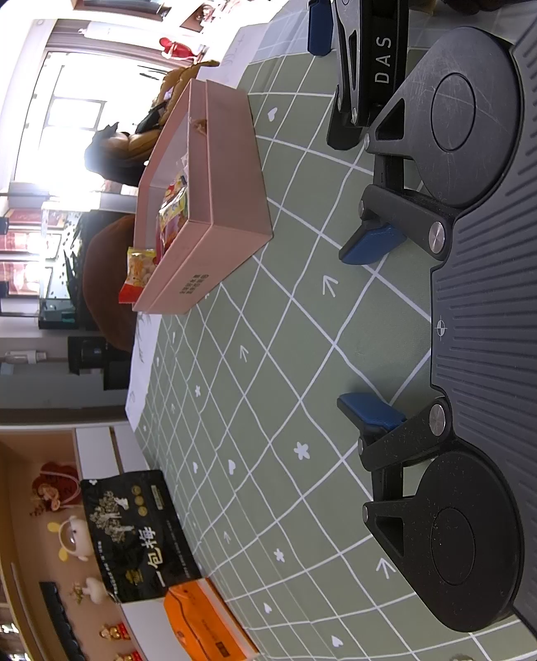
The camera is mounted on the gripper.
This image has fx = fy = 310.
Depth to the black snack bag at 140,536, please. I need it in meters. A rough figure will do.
0.40

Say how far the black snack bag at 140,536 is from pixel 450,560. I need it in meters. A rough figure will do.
0.53

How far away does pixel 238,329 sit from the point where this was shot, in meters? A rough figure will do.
0.27

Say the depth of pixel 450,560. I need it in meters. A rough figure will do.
0.04

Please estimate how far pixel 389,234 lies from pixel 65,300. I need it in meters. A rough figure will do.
2.52

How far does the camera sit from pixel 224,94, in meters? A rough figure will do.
0.24

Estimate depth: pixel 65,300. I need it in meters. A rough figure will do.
2.00

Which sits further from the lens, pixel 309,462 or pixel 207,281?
pixel 207,281

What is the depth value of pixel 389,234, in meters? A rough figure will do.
0.11

